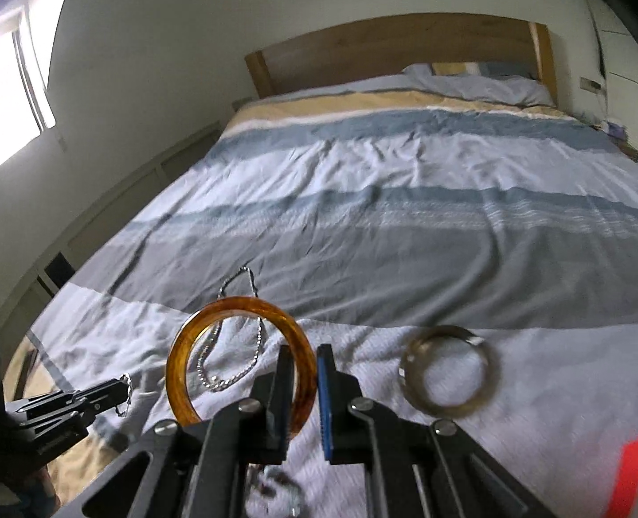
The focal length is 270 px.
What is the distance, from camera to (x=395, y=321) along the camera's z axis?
227 mm

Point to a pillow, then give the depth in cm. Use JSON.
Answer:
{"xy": [478, 85], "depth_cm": 91.0}

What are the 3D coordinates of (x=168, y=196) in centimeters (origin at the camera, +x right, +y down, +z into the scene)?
(-46.7, -20.4, 74.8)

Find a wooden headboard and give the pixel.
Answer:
(398,44)

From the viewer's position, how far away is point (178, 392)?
0.109m

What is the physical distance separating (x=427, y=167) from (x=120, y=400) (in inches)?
21.79

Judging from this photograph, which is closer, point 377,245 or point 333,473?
point 333,473

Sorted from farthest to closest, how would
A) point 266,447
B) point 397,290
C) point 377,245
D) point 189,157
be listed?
point 189,157 → point 377,245 → point 397,290 → point 266,447

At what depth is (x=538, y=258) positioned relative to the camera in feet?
0.757

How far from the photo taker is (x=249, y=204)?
51.1 centimetres

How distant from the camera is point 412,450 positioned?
0.061 meters

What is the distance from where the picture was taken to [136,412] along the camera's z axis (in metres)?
0.203

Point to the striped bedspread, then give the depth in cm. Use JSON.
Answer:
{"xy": [398, 195], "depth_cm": 39.4}

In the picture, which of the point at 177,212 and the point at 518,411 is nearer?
the point at 518,411

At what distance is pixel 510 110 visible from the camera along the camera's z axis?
75.9 cm

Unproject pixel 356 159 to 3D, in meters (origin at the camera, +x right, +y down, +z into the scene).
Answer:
(0.082, -0.217, 0.561)

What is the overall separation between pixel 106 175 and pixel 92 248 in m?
0.396

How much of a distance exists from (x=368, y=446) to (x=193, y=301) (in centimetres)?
31.7

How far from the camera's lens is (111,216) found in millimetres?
1121

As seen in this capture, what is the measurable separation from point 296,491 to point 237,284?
0.247 metres
